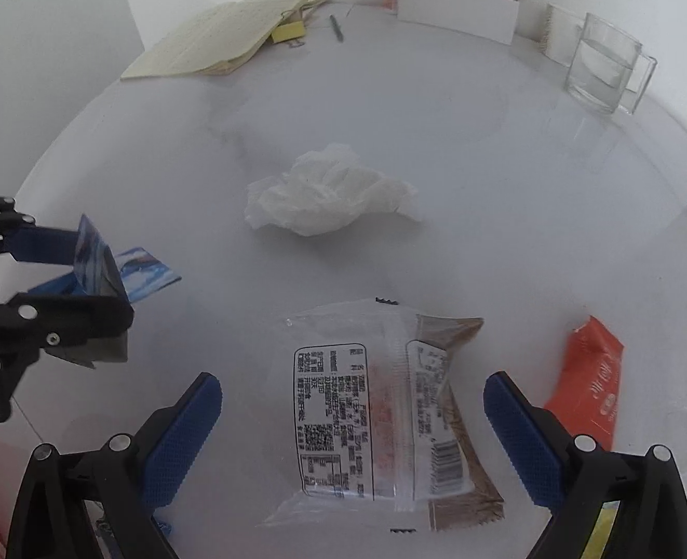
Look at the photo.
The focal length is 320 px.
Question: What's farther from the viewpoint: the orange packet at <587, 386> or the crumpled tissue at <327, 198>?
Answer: The crumpled tissue.

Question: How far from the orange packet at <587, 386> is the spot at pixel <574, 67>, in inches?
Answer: 16 inches.

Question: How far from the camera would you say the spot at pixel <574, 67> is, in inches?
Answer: 10 inches.

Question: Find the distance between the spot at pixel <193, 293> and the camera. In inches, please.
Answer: 7 inches.

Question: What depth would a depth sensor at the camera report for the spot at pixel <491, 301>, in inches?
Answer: 6 inches.

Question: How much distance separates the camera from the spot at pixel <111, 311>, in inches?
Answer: 4 inches.

